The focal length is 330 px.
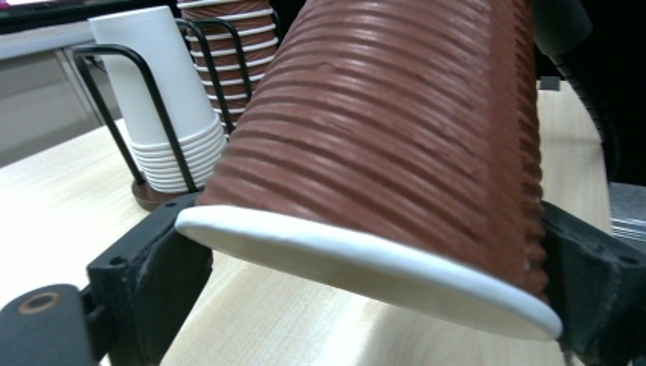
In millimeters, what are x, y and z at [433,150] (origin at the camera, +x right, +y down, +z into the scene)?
(21, -6, 62)

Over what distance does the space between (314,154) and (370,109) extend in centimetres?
1.4

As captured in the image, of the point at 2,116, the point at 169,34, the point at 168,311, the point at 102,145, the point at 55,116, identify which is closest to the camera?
the point at 168,311

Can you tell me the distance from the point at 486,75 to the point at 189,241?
7.9 cm

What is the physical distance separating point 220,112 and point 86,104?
1534 millimetres

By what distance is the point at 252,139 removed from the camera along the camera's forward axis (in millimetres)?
74

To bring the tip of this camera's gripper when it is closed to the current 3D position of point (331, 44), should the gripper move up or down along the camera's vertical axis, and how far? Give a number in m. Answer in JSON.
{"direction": "up", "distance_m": 0.038}

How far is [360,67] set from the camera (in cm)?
6.8

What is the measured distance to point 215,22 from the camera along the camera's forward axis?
0.926ft

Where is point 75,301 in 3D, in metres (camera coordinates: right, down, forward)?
(-0.046, 0.022, 0.061)

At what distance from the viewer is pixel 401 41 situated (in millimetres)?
69

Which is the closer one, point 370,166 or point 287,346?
point 370,166

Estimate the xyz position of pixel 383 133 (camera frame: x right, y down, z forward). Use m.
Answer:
(0.011, -0.009, 0.063)

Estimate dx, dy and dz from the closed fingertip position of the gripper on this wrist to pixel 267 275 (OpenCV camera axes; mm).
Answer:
(-44, 49, 90)

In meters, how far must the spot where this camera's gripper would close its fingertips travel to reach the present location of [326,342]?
0.086

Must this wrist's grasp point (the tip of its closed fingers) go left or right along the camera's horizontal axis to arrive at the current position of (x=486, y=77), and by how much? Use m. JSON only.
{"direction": "right", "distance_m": 0.026}

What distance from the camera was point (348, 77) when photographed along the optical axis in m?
0.068

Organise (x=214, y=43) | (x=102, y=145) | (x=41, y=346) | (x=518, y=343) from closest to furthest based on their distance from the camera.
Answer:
(x=41, y=346)
(x=518, y=343)
(x=214, y=43)
(x=102, y=145)

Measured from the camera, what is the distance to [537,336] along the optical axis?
65 mm

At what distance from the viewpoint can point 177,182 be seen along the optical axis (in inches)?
10.63

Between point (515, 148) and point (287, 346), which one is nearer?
point (515, 148)

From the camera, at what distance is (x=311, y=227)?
0.192 ft

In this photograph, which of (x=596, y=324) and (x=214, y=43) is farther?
(x=214, y=43)

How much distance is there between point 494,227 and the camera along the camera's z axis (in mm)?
62

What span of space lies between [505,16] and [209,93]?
29.2 centimetres

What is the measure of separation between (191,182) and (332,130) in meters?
0.229
